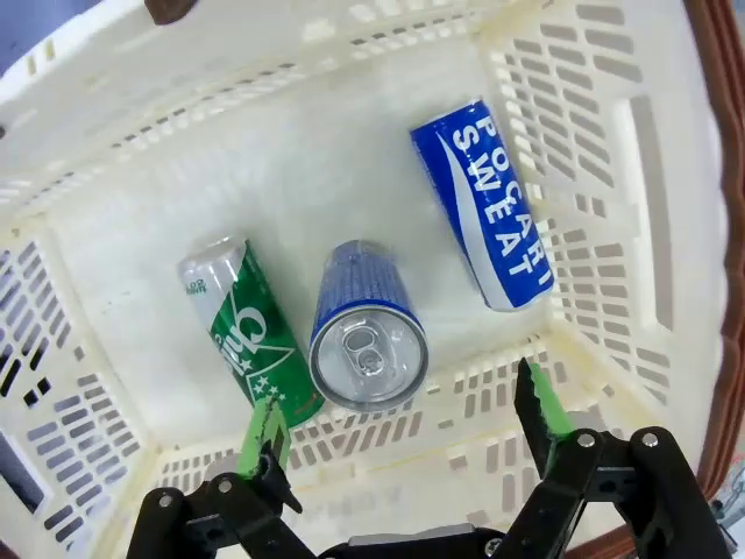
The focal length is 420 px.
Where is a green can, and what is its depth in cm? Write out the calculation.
Location: (252, 333)
Edge pixels: (220, 352), (285, 321)
Apparent span = √((285 − 220)² + (352 − 321)²) = 72 px
Physical span ≈ 4.8 cm
Distance = focal length × physical span ÷ apparent span = 420 × 4.8 ÷ 72 = 28.0 cm
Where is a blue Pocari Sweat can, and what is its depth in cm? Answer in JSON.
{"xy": [488, 204], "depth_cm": 23.9}
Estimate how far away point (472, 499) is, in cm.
21.4
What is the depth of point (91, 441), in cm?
25.7
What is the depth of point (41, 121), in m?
0.104
